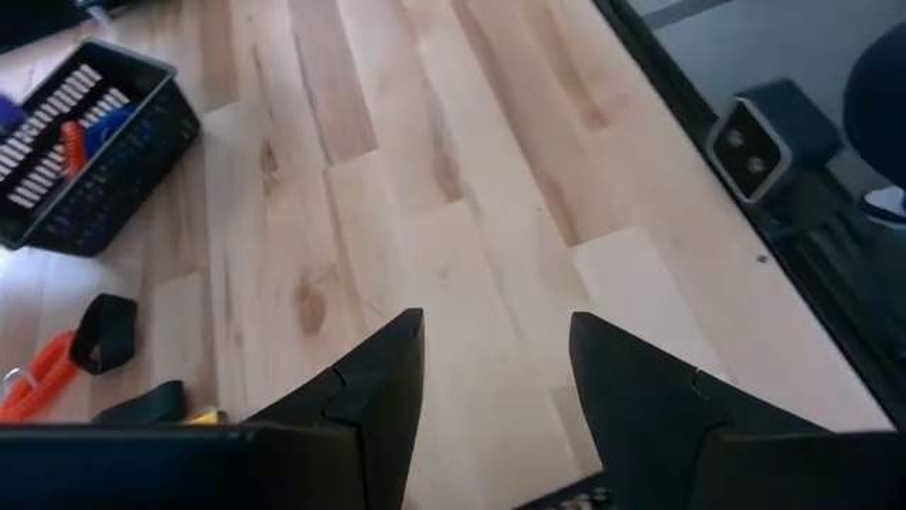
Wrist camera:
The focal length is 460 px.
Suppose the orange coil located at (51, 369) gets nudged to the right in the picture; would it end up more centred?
yes
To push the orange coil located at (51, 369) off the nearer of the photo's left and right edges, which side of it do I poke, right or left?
right
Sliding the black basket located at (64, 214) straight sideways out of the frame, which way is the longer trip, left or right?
right
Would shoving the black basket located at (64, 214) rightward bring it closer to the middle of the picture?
yes
